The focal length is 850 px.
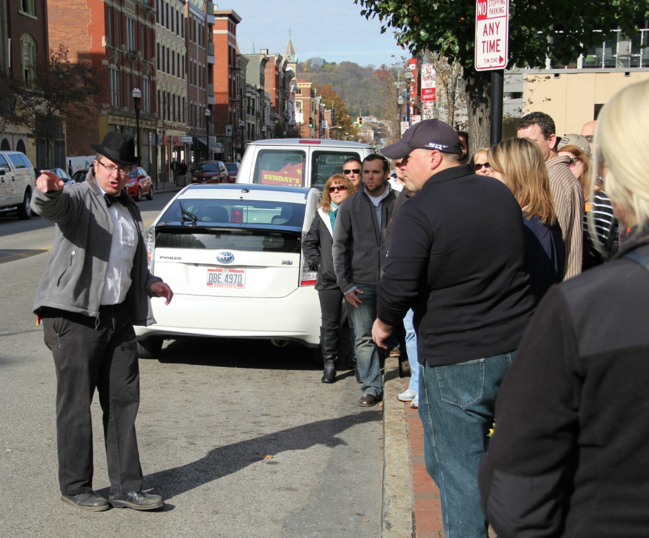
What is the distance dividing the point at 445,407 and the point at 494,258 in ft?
2.01

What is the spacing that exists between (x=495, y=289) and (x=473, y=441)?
59 centimetres

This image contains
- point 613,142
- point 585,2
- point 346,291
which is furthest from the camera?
point 585,2

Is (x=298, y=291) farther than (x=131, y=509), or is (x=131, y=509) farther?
(x=298, y=291)

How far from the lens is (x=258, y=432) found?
6.14 metres

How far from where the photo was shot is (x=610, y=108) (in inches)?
68.5

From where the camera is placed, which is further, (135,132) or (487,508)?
(135,132)

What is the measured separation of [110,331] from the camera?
452 cm

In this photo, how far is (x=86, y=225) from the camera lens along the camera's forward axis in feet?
14.5

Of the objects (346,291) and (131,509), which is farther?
(346,291)

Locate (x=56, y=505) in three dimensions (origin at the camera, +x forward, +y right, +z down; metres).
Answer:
(4.66, -1.47, 1.30)

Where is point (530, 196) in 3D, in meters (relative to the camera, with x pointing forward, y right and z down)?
(3.89, 0.95, -0.33)

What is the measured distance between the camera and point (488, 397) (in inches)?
129

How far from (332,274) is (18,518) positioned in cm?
347

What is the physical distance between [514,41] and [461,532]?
8.47m

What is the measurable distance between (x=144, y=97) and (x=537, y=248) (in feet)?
199

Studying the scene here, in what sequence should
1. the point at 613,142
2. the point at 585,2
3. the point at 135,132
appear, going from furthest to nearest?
the point at 135,132, the point at 585,2, the point at 613,142

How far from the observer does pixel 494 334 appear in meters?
3.28

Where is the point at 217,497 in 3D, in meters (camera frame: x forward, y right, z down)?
(4.88, -0.62, 1.31)

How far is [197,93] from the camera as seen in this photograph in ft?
260

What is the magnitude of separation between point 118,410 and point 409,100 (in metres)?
33.5

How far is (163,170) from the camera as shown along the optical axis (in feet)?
212

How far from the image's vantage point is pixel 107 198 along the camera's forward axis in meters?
4.56
